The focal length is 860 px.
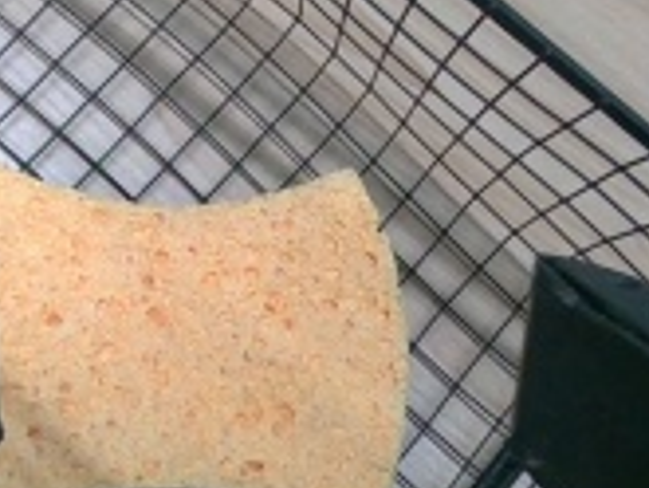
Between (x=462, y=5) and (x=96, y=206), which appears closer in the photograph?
(x=96, y=206)

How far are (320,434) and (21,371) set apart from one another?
0.062 metres

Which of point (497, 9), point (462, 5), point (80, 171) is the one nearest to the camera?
point (497, 9)

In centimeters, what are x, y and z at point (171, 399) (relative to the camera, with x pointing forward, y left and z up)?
(17.2, 3.2, -3.2)

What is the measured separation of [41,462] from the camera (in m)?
0.164

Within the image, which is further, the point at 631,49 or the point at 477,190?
the point at 631,49

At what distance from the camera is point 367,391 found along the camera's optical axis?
181 mm

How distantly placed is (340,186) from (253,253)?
24 millimetres

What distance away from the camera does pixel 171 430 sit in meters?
0.170

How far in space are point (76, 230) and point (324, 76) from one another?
8.3 centimetres

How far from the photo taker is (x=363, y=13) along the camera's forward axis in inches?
9.14

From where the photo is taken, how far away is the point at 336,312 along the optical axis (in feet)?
0.601

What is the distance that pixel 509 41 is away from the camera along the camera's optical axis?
0.787ft

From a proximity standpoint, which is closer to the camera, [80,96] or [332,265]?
[332,265]

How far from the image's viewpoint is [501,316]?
0.221 meters

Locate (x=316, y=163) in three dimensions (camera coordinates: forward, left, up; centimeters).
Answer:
(22.1, 0.3, 2.0)

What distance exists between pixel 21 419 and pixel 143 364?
27mm

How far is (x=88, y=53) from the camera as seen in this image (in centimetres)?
21.6

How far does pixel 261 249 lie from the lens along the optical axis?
0.183 metres

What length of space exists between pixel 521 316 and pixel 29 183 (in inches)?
4.87

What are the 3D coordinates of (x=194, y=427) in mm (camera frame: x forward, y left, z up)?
(171, 27, -37)

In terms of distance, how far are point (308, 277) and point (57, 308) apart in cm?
5.3

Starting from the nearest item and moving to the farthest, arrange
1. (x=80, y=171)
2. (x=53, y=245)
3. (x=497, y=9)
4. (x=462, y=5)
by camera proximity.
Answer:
(x=497, y=9) < (x=53, y=245) < (x=80, y=171) < (x=462, y=5)
